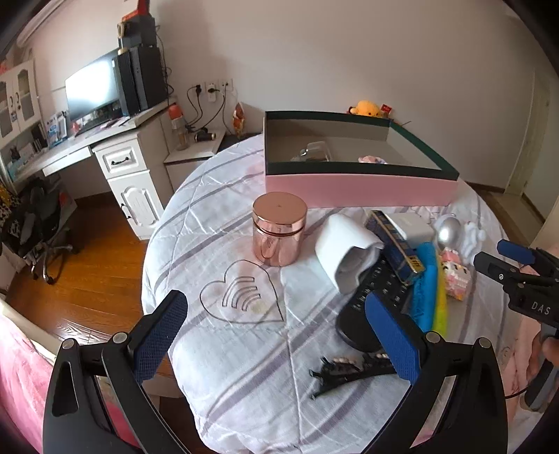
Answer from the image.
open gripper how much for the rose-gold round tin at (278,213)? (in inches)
1.6 in
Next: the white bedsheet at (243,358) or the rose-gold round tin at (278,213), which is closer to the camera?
The white bedsheet
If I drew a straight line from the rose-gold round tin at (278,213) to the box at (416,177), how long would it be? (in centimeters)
18.9 cm
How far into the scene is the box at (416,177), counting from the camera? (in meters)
0.222 m
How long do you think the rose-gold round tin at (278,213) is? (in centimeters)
6.5 cm
